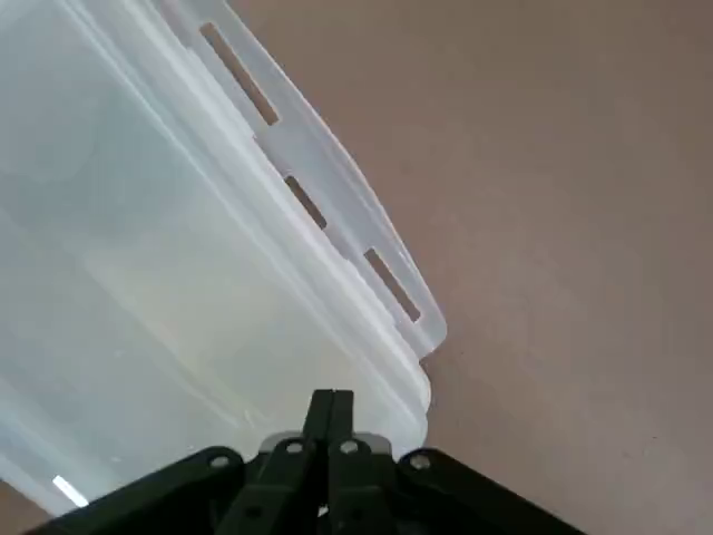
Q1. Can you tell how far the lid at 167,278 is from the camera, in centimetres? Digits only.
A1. 26.4

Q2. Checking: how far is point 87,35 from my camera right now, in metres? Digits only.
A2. 0.221

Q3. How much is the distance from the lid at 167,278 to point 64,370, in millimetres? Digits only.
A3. 92

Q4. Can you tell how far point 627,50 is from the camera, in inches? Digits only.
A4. 10.3

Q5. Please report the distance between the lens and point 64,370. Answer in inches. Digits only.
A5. 10.7

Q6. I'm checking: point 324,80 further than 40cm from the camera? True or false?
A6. False.

